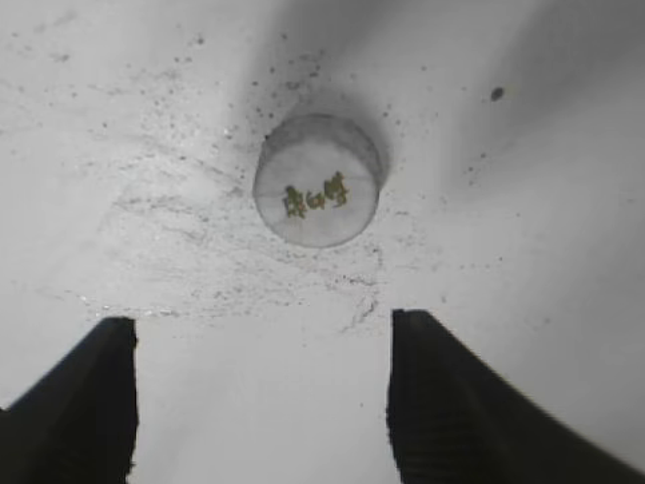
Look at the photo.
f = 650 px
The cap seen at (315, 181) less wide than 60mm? Yes
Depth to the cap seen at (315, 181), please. The range from the camera to the cap seen at (315, 181) is 5.7in.
